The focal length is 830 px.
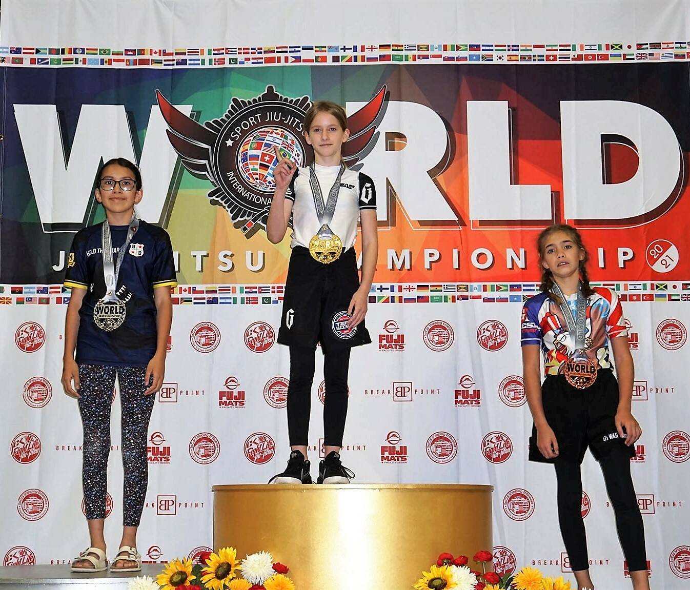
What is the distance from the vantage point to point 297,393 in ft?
9.87

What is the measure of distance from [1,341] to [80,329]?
33.3 inches

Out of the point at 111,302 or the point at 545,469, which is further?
the point at 545,469

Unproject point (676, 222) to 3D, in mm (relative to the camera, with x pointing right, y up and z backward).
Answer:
(1540, 336, -3854)

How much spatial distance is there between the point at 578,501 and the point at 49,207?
8.66ft

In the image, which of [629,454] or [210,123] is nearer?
[629,454]

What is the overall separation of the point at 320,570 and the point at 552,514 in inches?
64.7

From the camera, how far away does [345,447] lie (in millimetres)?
3697

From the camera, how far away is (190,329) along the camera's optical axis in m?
3.78

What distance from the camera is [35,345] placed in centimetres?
376

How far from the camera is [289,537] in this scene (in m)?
2.39

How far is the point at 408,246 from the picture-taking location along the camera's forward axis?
3.84 metres

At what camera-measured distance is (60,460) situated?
12.1ft

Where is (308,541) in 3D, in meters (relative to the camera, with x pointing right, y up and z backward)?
(-0.10, -0.71, -2.37)

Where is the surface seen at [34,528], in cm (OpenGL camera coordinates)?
(-136, -102, -363)

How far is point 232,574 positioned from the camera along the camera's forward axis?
2191 mm

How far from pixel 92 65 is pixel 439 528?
9.06 feet

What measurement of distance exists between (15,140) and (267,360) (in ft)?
5.16

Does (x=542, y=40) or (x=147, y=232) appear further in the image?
(x=542, y=40)

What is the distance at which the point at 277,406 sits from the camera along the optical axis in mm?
3742

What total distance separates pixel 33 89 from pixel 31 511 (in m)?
1.94
